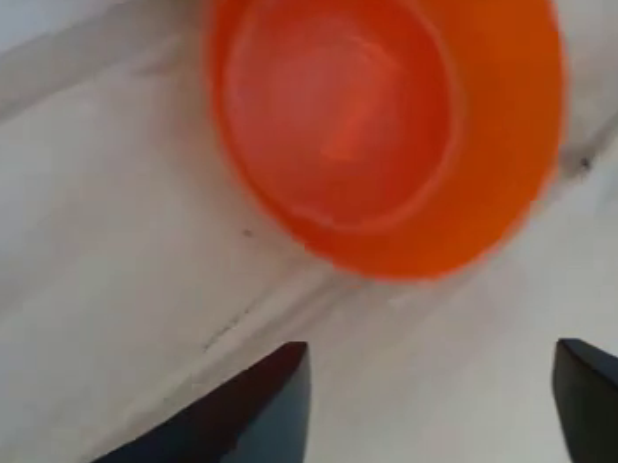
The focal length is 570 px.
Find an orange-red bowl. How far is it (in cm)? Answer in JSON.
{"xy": [379, 106], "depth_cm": 20.2}
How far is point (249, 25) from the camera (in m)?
0.182
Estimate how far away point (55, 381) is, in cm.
17.0
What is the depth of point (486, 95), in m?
0.205
